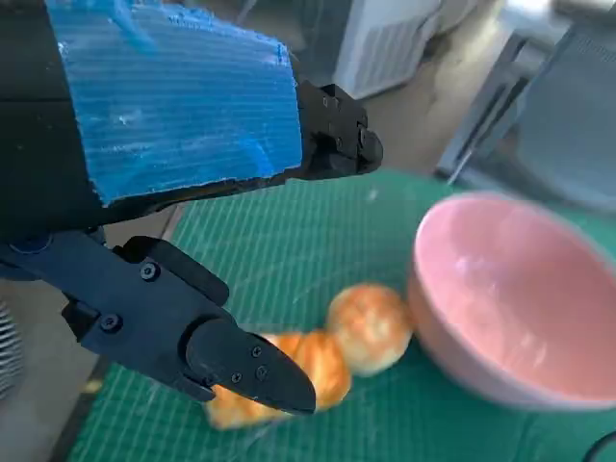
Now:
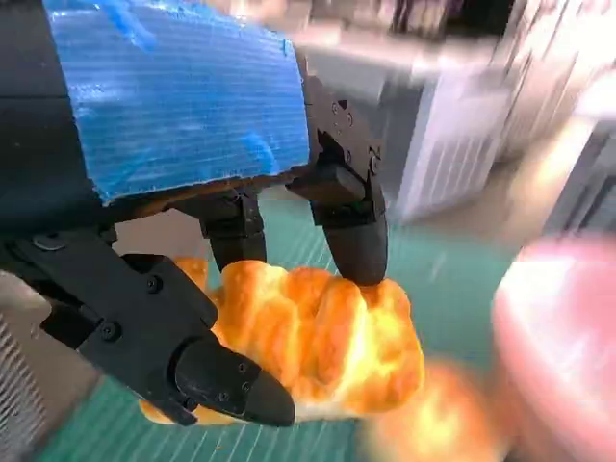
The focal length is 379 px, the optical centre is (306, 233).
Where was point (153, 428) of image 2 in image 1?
hidden
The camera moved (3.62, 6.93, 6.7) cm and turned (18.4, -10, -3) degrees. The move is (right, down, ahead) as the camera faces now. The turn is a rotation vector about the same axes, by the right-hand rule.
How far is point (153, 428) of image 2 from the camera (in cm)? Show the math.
Same point in image 1: hidden, so can't triangulate
Depth by eye: about 25.2 cm
